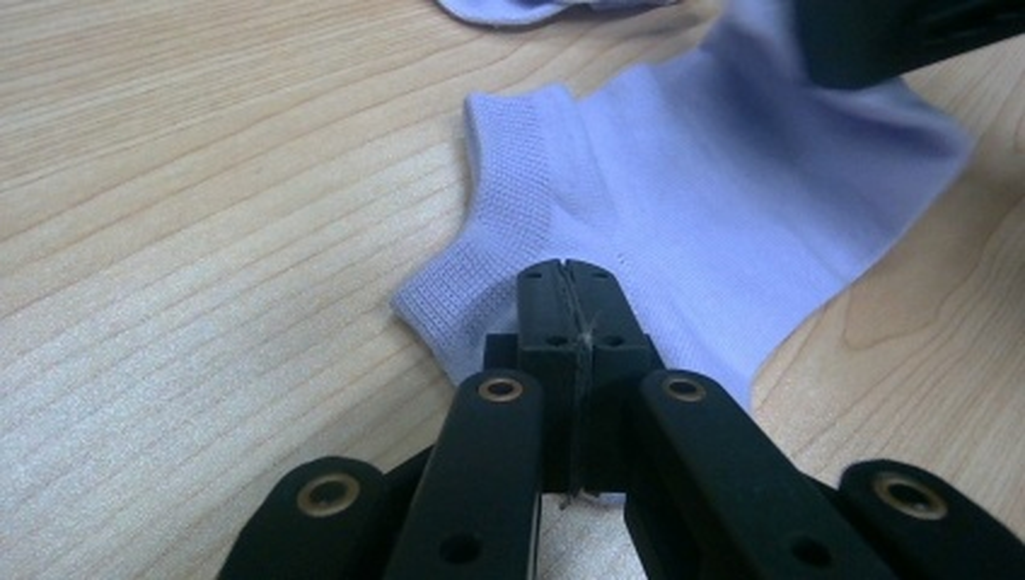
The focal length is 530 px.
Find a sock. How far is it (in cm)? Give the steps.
Pixel: (731, 182)
Edges: (530, 95), (790, 330)
Span in the image = √((790 - 530)² + (330 - 95)²) = 350 px
Physical span ≈ 8.3 cm
Depth = focal length · physical span / span in the image = 530 · 8.3 / 350 = 12.6 cm
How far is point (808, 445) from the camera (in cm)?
11.6
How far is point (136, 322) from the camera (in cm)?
9.6
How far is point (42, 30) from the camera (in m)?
0.12
